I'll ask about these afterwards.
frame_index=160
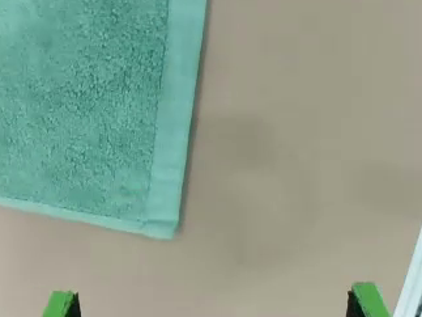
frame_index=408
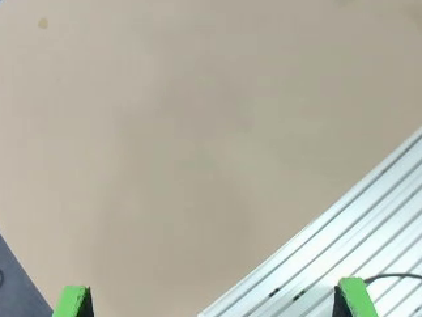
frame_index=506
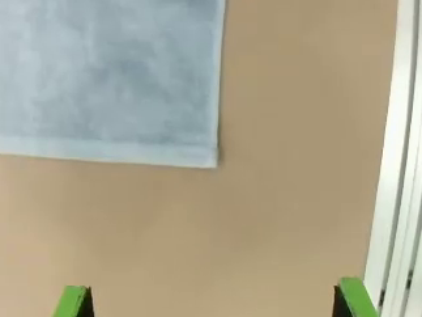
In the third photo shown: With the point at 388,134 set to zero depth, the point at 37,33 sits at -9.0 cm.
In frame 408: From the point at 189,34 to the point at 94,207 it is 28.1 cm.
